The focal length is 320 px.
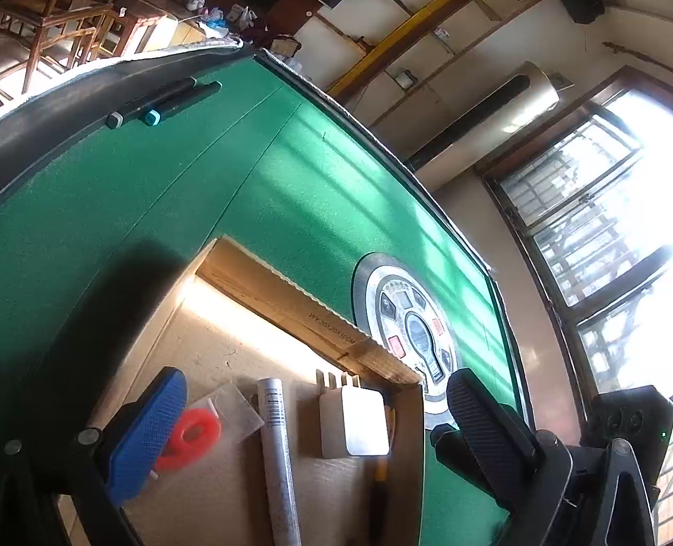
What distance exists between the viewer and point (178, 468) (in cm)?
12.0

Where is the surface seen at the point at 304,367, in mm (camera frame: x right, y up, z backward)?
(-22, -67, -215)

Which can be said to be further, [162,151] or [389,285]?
[389,285]

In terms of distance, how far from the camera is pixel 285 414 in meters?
0.18

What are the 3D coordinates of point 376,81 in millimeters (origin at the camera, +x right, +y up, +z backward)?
(309, 1381, -1960)

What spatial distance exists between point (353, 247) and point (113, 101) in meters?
0.30

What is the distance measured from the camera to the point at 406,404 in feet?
0.80

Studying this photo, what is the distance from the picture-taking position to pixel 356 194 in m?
0.45

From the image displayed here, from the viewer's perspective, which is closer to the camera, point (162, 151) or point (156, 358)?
point (156, 358)

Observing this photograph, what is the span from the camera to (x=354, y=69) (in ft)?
6.33

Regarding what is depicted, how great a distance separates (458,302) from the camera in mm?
541

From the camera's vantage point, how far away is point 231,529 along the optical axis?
11.6 cm

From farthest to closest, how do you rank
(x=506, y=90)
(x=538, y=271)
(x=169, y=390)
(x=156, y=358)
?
1. (x=506, y=90)
2. (x=538, y=271)
3. (x=156, y=358)
4. (x=169, y=390)

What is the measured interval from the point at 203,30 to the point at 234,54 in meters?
1.60

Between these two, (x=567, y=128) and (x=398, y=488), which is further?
(x=567, y=128)

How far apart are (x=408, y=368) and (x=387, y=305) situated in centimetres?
11.4

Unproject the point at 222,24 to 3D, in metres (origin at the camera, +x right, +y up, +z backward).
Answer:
(-0.738, 1.711, -1.549)

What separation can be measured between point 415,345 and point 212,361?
0.811 feet

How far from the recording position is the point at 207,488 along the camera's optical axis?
4.86 inches

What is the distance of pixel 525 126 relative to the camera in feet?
5.97

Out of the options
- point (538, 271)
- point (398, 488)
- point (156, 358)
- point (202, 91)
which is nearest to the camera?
point (156, 358)

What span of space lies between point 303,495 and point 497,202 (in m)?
2.07

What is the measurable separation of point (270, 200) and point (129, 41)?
1399 millimetres
